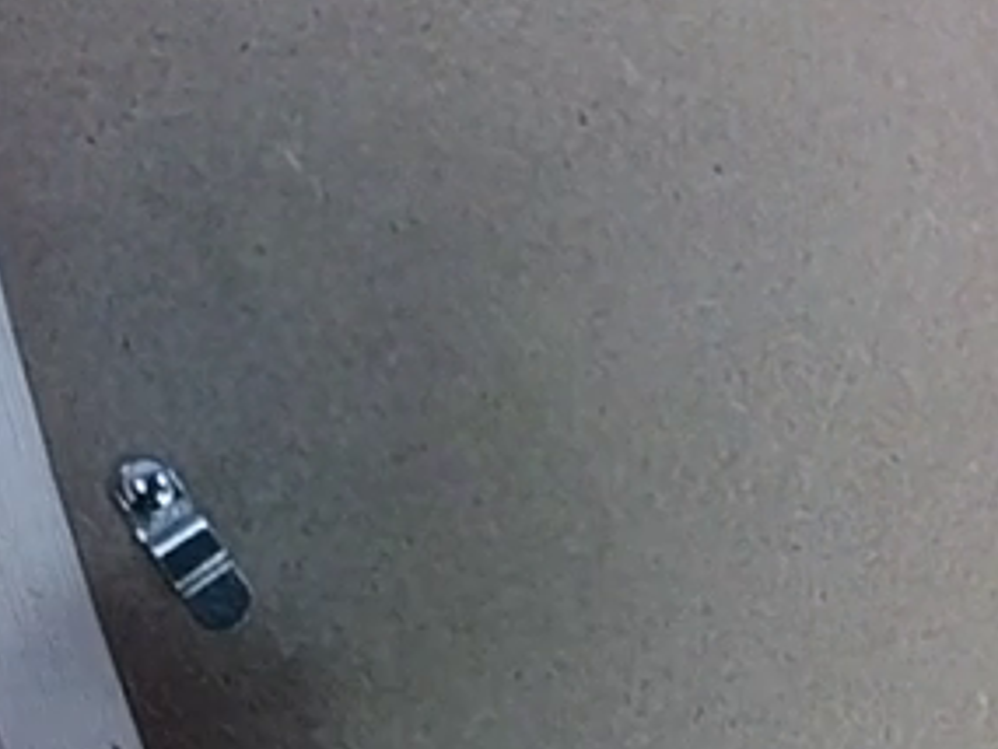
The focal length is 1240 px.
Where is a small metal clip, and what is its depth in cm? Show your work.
Pixel: (159, 505)
Edge pixels: (126, 459), (235, 626)
Size in the image = √((235 − 126)² + (626 − 459)²) = 199 px
True size ≈ 2.4 cm
Depth = focal length × true size ÷ size in the image = 1240 × 2.4 ÷ 199 = 15.0 cm
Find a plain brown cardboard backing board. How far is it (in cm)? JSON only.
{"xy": [625, 110], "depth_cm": 17.5}
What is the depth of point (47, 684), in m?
0.130
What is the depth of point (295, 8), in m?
0.161
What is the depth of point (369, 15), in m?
0.164
